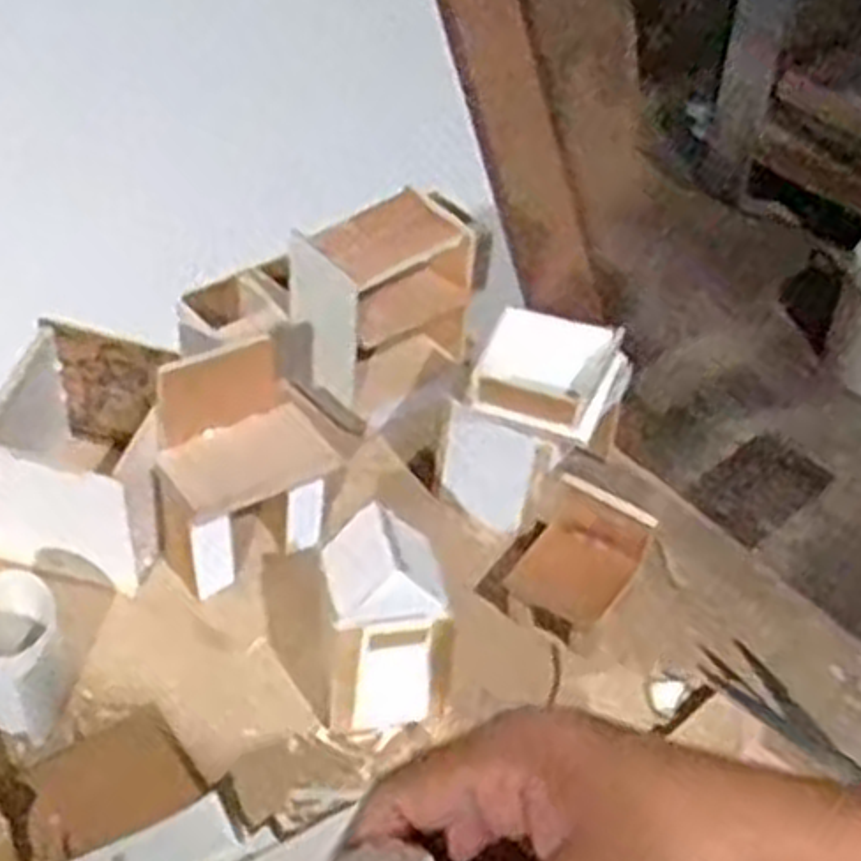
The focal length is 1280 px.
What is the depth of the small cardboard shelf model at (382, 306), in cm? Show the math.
Edges: (382, 200), (382, 422)
Physical span ≈ 12.6 cm
Apparent span = 422 - 200 = 222 px
Depth = focal length · physical span / apparent span = 1280 · 12.6 / 222 = 72.6 cm
